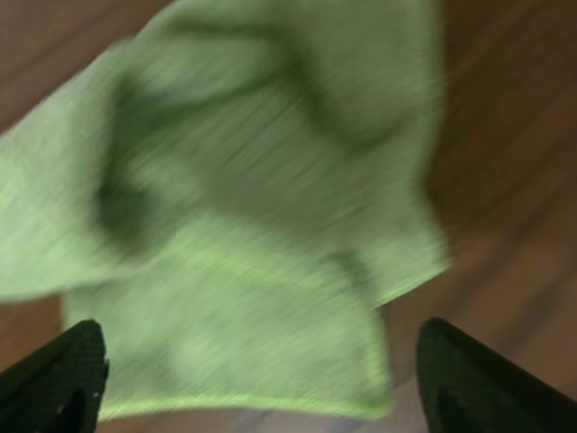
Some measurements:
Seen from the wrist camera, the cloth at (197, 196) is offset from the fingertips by 2 centimeters left.
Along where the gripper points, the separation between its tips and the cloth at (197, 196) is 8 centimeters.
